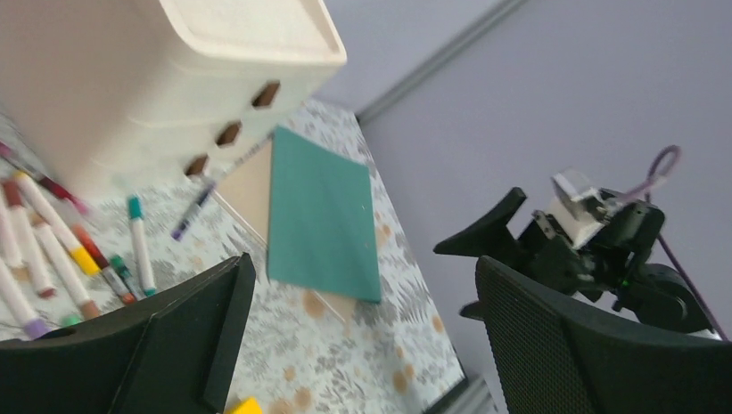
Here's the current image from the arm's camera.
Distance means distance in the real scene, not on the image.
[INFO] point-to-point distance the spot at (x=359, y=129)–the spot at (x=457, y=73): 282 mm
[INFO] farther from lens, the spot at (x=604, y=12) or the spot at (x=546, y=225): the spot at (x=604, y=12)
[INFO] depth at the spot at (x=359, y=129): 1018 mm
